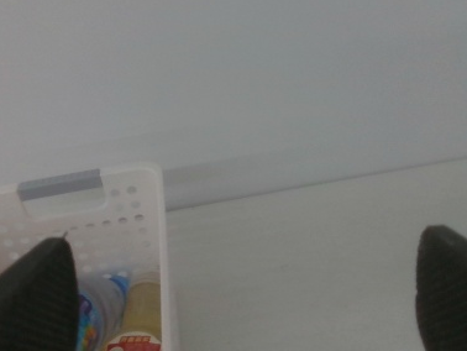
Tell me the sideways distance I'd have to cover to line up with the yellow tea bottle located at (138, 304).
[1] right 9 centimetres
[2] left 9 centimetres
[2]
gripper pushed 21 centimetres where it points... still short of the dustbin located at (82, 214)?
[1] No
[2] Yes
[2]
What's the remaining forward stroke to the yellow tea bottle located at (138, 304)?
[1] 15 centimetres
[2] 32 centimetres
[2]
